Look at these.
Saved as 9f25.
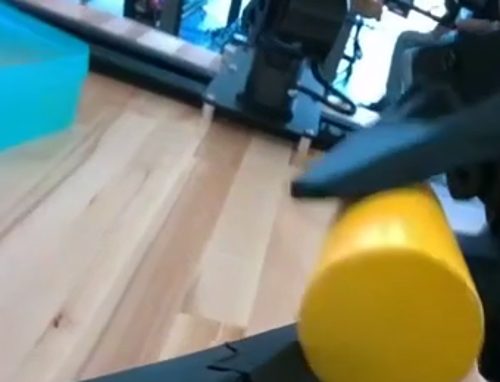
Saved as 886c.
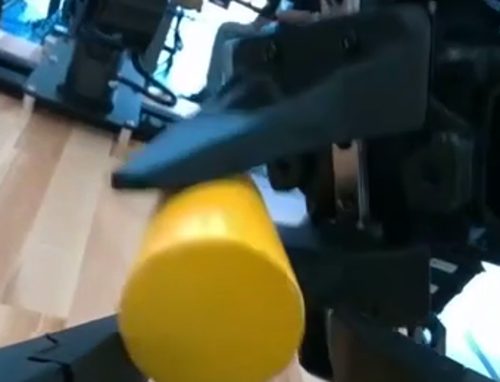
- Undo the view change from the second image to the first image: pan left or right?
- right
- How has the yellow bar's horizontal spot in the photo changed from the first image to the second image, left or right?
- left
